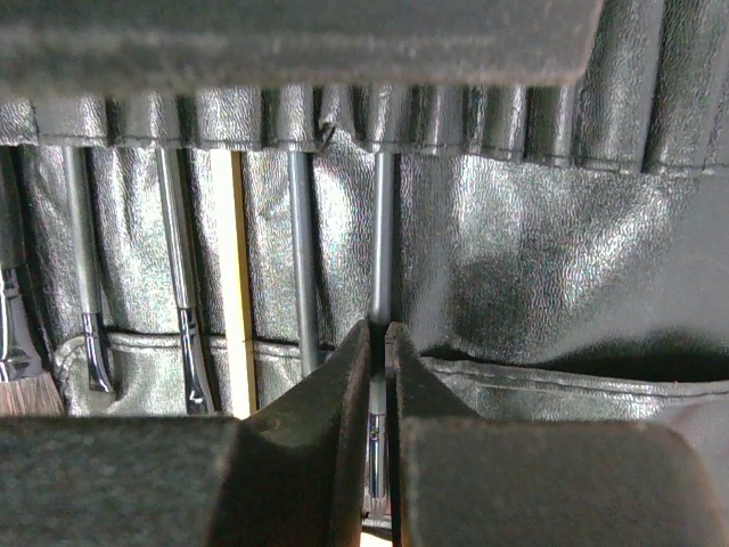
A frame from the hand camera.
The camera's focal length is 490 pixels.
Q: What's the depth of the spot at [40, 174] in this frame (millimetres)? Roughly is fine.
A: 158
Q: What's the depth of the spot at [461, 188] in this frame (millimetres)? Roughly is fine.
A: 133
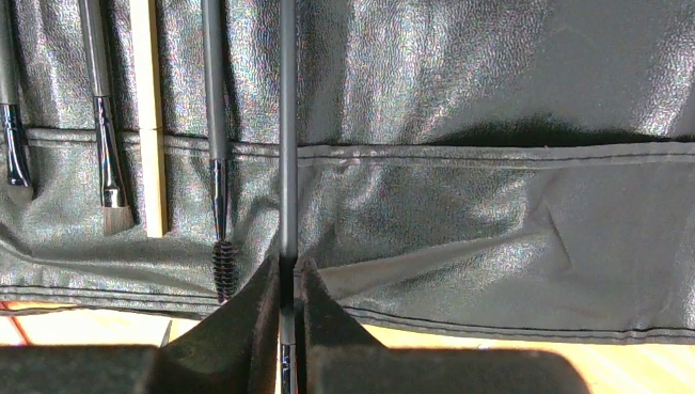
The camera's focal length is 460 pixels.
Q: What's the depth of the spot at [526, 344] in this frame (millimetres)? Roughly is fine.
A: 209
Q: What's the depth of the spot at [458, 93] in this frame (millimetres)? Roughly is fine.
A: 152
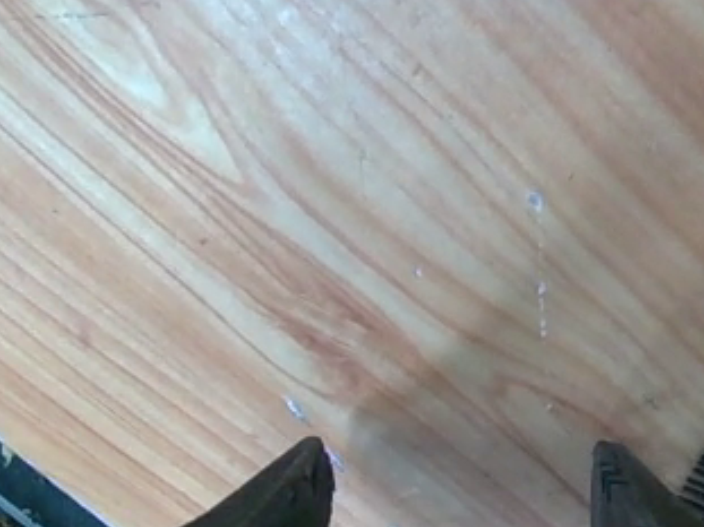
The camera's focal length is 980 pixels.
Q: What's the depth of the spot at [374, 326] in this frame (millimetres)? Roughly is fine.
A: 151
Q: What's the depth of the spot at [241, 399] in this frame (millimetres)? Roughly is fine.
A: 163
